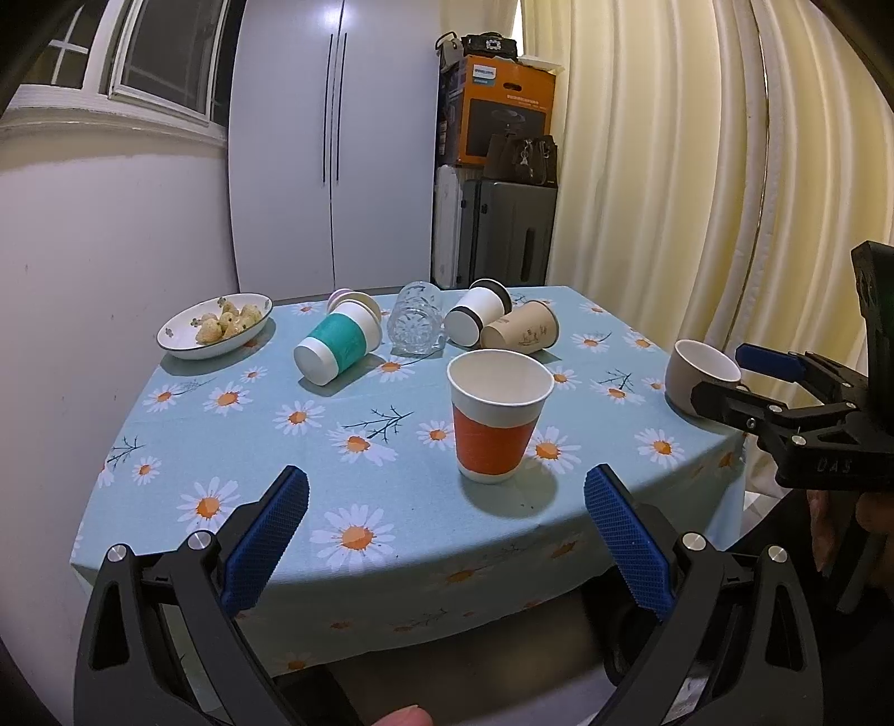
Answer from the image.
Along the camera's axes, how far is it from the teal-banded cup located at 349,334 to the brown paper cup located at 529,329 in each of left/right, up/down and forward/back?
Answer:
Right: 8.2 inches, up: 0.4 inches and forward: 1.7 inches.
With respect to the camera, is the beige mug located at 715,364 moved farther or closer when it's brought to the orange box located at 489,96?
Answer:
Farther.
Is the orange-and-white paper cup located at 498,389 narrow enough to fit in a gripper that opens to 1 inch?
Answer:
No.
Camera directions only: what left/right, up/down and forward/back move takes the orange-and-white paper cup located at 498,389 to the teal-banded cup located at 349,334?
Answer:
Left: 5.9 inches, up: 2.2 inches and forward: 3.8 inches.
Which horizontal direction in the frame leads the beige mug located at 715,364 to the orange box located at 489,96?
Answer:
Left.
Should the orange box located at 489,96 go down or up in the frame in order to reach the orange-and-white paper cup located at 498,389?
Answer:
Down.
